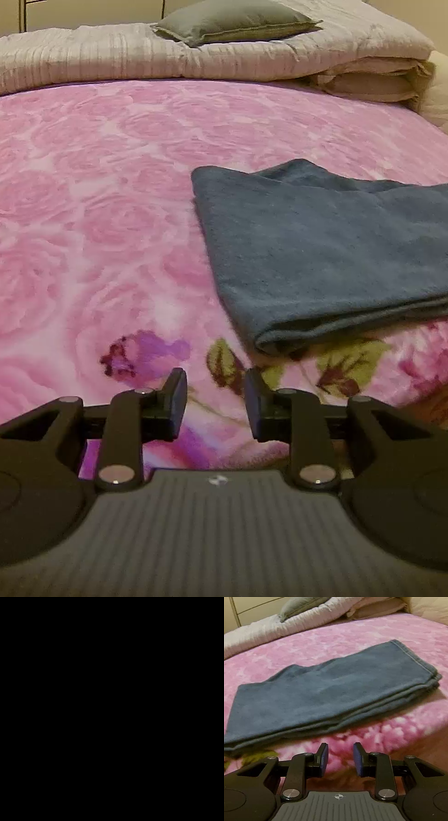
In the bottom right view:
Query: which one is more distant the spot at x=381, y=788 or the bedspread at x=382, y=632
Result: bedspread at x=382, y=632
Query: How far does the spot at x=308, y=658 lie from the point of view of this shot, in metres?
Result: 0.568
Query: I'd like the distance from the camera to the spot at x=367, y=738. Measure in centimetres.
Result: 25.7
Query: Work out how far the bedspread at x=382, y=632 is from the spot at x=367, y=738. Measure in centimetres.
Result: 58.1
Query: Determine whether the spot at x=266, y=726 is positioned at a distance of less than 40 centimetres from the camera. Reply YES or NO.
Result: YES
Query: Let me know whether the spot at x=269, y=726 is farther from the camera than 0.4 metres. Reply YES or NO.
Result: NO
